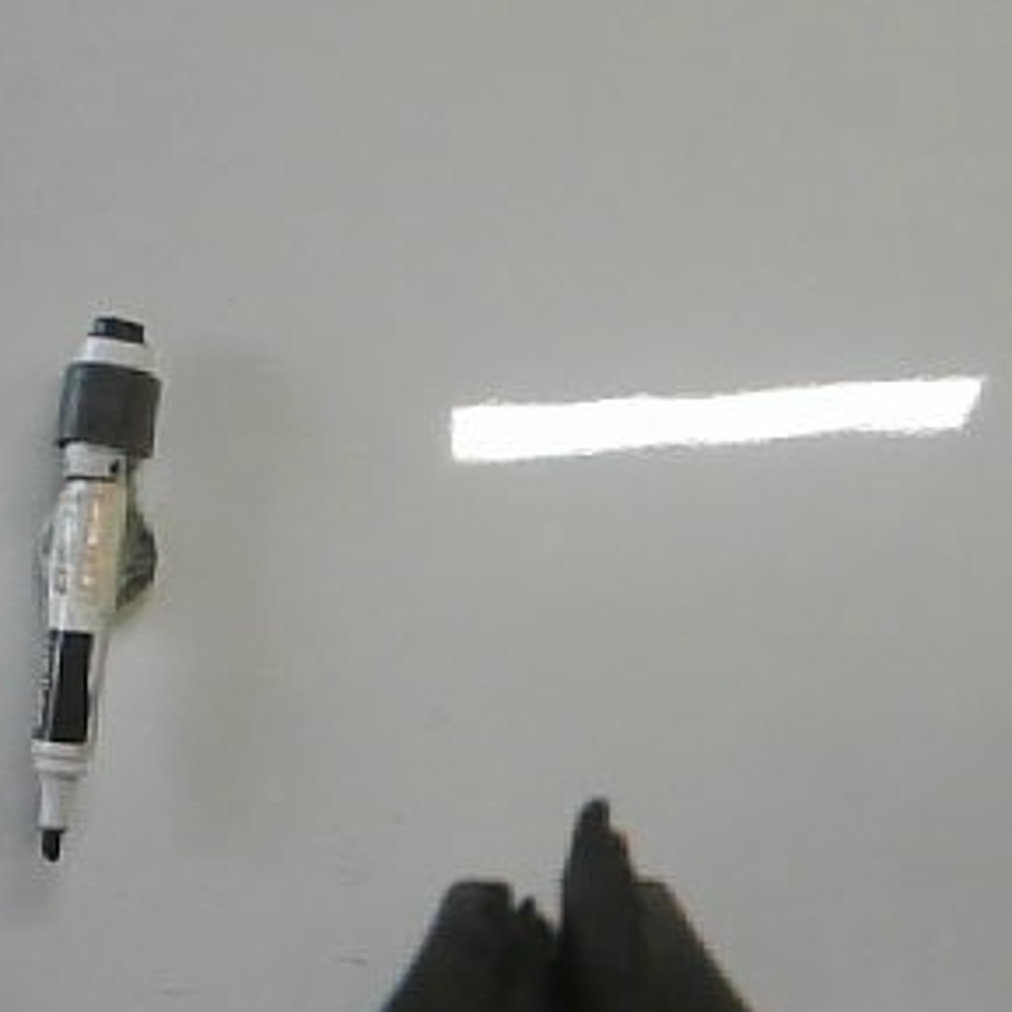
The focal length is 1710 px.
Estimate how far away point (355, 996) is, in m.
0.469
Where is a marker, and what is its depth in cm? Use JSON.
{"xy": [110, 407], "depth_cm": 43.6}
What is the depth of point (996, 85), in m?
0.478
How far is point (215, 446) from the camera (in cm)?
46.1
